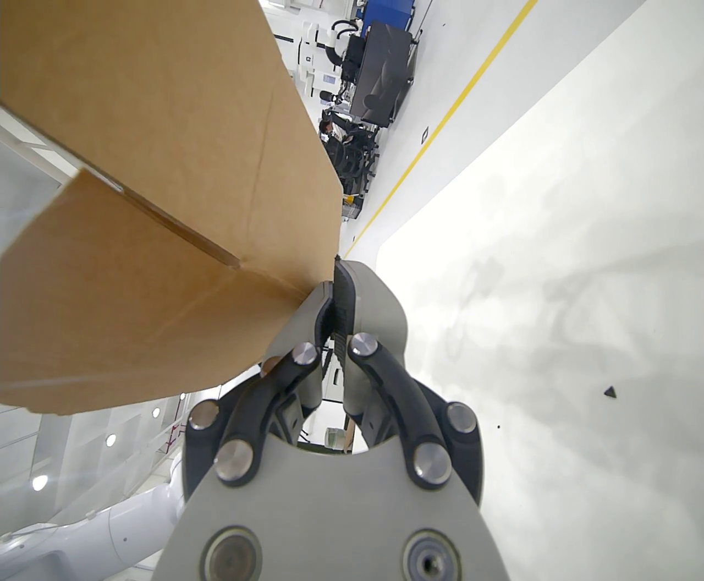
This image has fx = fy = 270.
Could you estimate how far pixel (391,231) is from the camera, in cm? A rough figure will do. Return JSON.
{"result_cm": 244}
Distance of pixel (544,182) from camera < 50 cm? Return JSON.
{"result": true}
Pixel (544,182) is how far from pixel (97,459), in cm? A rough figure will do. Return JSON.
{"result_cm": 627}
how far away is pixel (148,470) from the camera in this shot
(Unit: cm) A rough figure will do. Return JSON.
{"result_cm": 471}
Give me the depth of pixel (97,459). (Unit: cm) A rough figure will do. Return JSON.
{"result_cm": 375}
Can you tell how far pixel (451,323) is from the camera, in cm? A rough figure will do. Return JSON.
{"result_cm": 35}
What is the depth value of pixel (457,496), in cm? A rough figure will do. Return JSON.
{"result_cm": 5}
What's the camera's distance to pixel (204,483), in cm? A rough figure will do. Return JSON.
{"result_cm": 5}
